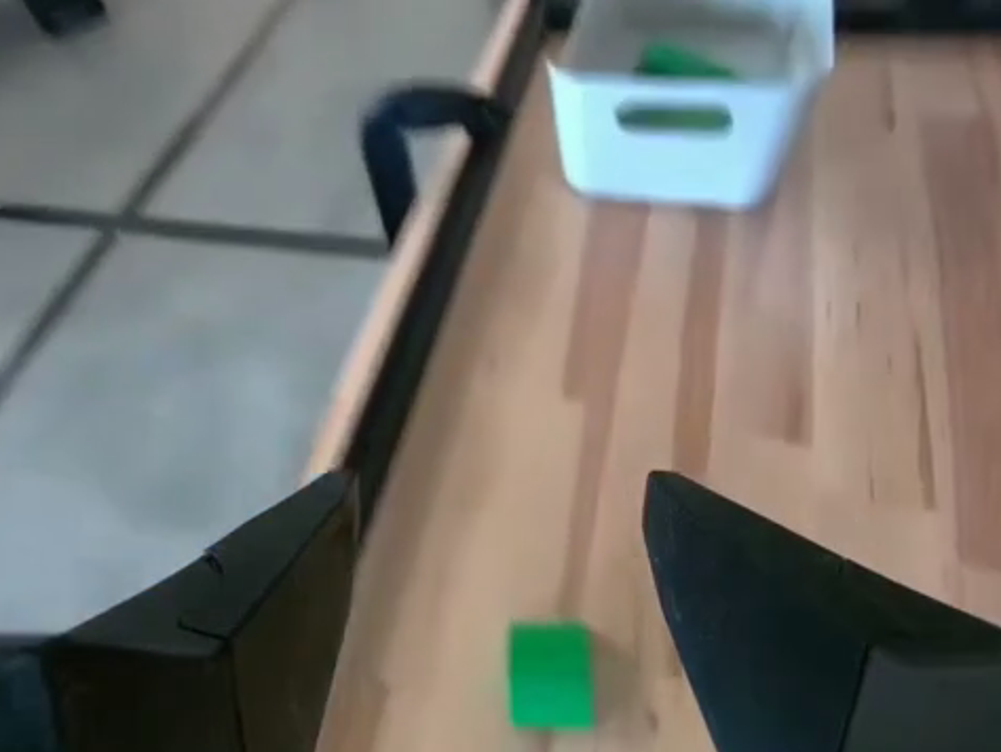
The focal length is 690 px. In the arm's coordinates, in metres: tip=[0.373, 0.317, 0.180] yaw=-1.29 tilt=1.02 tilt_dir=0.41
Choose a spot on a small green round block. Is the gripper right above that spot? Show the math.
Small green round block: at (552, 674)
Spot straight below the gripper: (576, 734)
Error right in the image ≈ -0.006 m
Error up in the image ≈ 0.017 m
Image right, in the arm's axes = (cos(yaw), sin(yaw)) = (cos(-1.29), sin(-1.29)) = (0.277, -0.961)
Image up, in the arm's axes = (-sin(yaw), cos(yaw)) = (0.961, 0.277)
Move = error right · image right + error up · image up = -0.006 · (0.277, -0.961) + 0.017 · (0.961, 0.277) = (0.015, 0.010) m
Target = tip + move = (0.373, 0.317) + (0.015, 0.010) = (0.388, 0.327) m
Length of the move = √(0.015² + 0.010²) = 0.018 m
Lined up (within 0.02 m)? 0.018 < 0.02, so yes
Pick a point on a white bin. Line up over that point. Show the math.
White bin: at (664, 165)
Spot straight below the gripper: (576, 734)
Error right in the image ≈ 0.081 m
Error up in the image ≈ 0.276 m
Image right, in the arm's axes = (cos(yaw), sin(yaw)) = (cos(-1.29), sin(-1.29)) = (0.277, -0.961)
Image up, in the arm's axes = (-sin(yaw), cos(yaw)) = (0.961, 0.277)
Move = error right · image right + error up · image up = 0.081 · (0.277, -0.961) + 0.276 · (0.961, 0.277) = (0.288, -0.001) m
Target = tip + move = (0.373, 0.317) + (0.288, -0.001) = (0.661, 0.316) m
Length of the move = √(0.288² + (-0.001)²) = 0.288 m
Lined up before the move (within 0.02 m)? 0.288 ≥ 0.02, so no
